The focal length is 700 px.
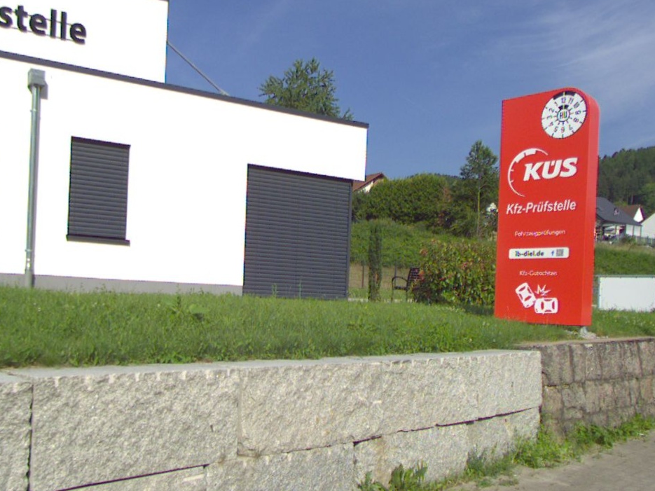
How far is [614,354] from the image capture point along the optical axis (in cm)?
797

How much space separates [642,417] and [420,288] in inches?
246

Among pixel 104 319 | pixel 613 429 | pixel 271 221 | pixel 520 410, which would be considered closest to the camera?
pixel 104 319

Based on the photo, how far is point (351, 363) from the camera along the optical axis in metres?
4.64

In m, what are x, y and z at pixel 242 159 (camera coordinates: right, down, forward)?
(-1.46, -1.38, 11.73)

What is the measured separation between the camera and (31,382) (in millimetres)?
2914

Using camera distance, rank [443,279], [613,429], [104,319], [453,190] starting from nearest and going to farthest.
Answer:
[104,319] < [613,429] < [443,279] < [453,190]

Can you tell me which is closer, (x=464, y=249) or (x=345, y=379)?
(x=345, y=379)

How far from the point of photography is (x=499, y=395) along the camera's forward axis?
606 cm

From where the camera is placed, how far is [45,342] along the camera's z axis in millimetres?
3651

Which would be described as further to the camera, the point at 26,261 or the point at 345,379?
the point at 26,261

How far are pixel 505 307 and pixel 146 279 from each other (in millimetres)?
5319

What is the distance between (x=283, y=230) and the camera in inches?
481

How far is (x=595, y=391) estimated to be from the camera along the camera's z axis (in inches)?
292

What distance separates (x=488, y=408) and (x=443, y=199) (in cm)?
7635

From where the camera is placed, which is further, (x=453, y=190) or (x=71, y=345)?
(x=453, y=190)

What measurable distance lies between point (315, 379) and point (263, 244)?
25.4 ft

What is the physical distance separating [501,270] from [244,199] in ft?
13.9

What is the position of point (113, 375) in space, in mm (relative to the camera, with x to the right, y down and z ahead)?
(-1039, 606, 3257)

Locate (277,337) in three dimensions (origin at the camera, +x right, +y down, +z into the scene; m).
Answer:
(-0.36, 0.63, 4.89)

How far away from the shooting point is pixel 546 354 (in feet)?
22.5

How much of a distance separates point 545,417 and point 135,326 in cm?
414

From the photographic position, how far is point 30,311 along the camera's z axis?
4281 mm
